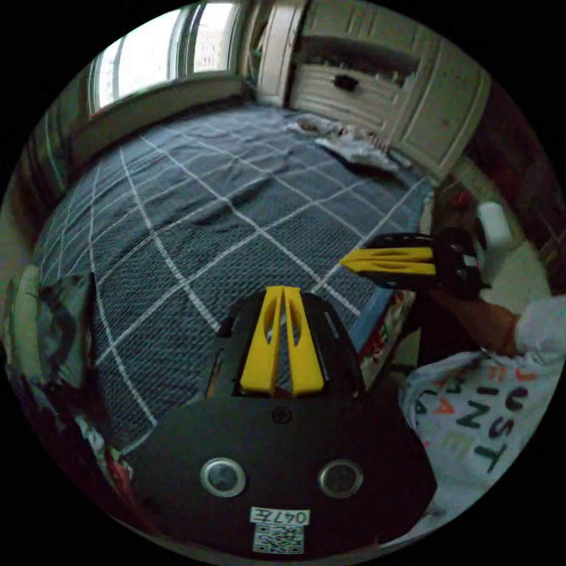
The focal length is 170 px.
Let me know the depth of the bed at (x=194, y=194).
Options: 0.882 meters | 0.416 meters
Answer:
0.416 meters
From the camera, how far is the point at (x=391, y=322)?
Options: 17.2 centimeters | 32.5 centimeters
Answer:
32.5 centimeters
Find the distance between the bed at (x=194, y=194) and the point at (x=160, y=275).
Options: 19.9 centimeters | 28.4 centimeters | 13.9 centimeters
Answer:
28.4 centimeters
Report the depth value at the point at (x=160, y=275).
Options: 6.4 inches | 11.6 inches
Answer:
11.6 inches
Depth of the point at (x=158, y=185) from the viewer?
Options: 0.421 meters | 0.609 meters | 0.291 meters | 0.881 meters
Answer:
0.421 meters
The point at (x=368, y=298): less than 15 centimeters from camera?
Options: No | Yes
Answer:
No
